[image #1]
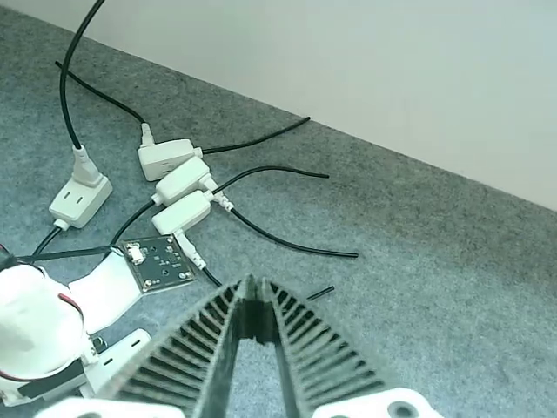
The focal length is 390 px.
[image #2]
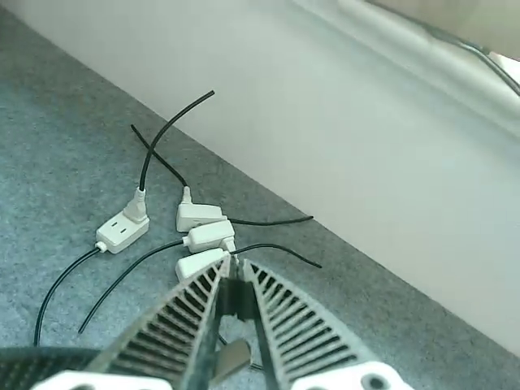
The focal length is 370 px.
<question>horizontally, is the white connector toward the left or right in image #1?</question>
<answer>left</answer>
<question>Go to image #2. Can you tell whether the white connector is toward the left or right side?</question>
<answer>left</answer>
